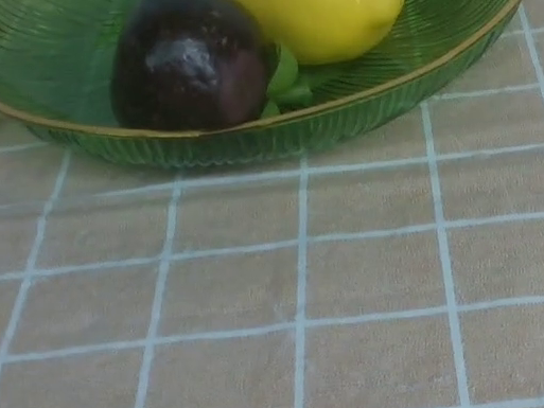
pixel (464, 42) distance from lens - 0.34 m.
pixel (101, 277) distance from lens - 0.34 m.
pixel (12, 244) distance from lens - 0.36 m.
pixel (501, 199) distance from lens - 0.33 m.
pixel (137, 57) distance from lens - 0.35 m.
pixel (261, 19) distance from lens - 0.38 m.
